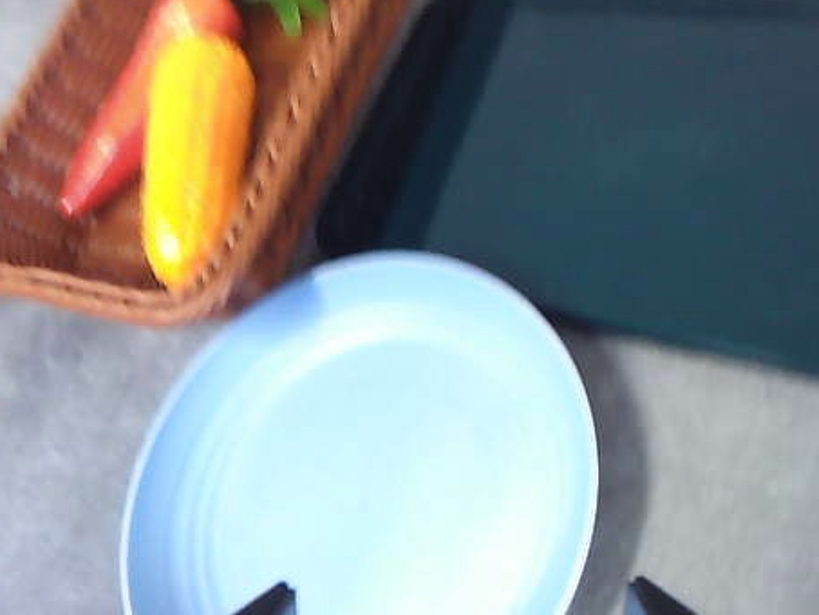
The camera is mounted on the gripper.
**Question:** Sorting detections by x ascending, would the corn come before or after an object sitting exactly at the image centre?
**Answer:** before

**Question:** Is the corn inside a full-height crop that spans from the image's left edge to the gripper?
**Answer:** yes

